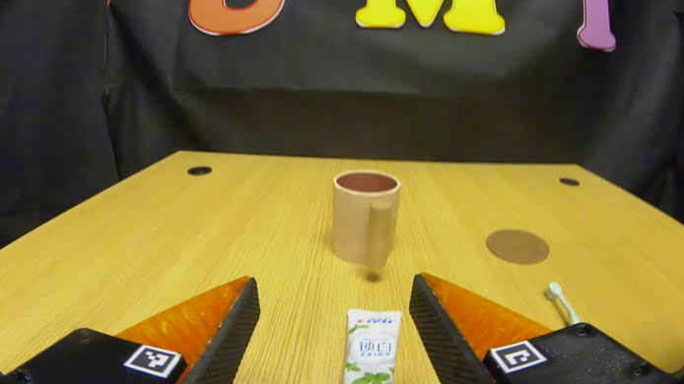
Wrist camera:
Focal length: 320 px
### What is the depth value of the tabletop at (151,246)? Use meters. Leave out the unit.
0.324

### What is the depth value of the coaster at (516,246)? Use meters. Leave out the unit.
0.356

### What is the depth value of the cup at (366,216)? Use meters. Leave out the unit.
0.304

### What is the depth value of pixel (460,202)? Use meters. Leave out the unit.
0.491

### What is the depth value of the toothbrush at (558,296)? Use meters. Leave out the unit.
0.244

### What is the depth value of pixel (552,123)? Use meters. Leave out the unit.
0.641

